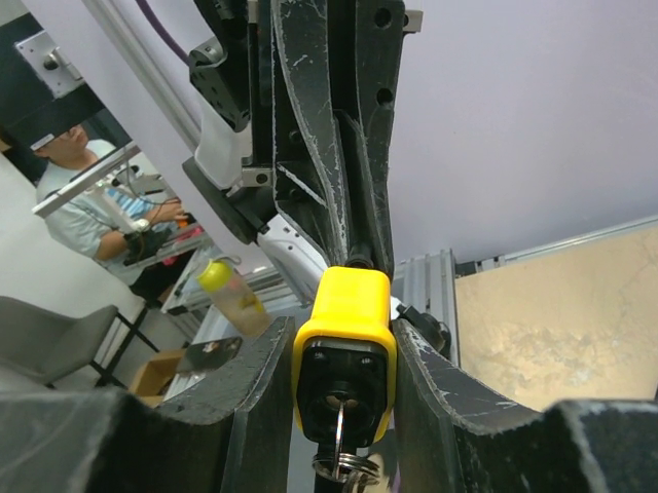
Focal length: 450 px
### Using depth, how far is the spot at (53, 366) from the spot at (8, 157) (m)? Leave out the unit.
1.243

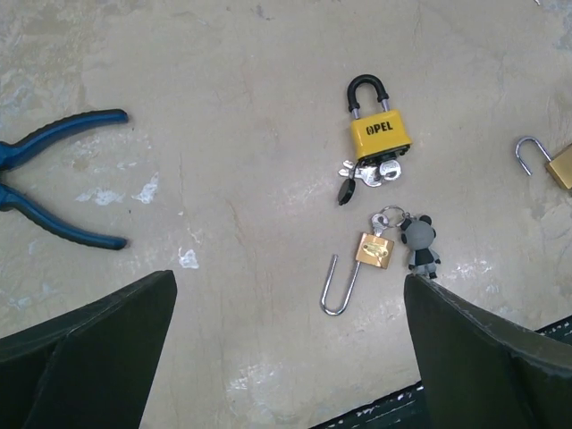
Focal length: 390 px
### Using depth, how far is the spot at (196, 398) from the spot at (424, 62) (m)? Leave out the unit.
0.369

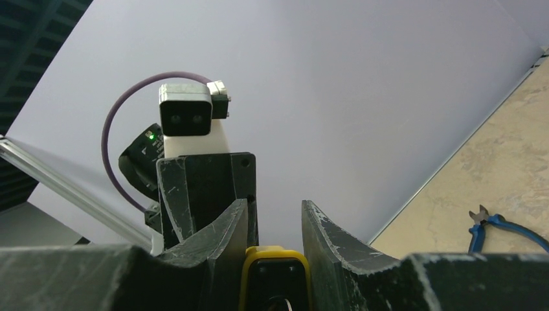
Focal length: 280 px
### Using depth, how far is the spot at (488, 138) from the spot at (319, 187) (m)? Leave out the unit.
0.406

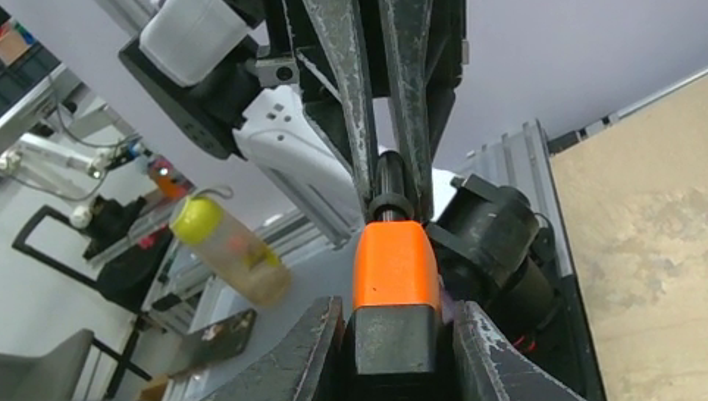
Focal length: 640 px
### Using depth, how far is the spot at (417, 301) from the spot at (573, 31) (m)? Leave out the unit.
0.651

